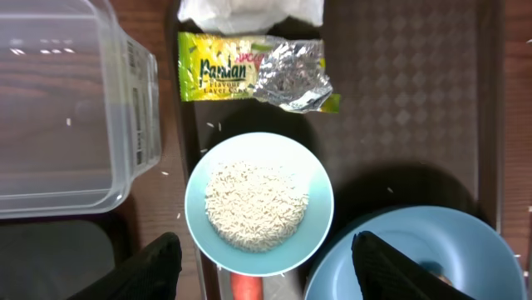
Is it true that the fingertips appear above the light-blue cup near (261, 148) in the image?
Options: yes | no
no
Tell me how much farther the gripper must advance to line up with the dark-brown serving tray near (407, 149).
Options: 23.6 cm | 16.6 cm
16.6 cm
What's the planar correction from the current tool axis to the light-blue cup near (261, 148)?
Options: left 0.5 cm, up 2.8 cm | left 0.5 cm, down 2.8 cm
left 0.5 cm, down 2.8 cm
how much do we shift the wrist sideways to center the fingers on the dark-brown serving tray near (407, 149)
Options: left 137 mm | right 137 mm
right 137 mm
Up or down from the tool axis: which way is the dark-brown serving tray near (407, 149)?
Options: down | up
down
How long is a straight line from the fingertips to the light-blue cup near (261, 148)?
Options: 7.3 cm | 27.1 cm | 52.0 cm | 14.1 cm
14.1 cm
